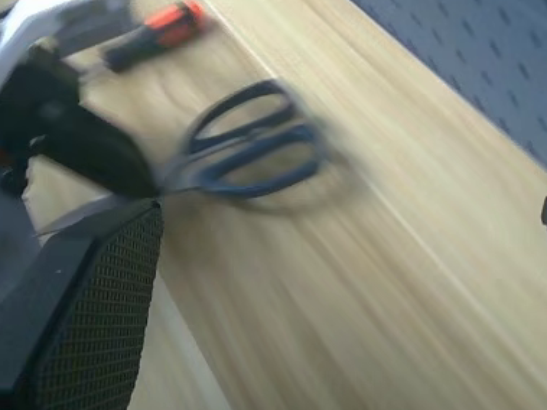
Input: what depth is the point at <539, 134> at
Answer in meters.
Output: 0.330
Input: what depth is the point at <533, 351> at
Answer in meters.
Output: 0.292
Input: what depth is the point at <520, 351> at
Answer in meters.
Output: 0.292
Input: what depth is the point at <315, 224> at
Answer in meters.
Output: 0.344
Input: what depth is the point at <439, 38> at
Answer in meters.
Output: 0.365
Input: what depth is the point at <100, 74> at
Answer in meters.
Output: 0.434
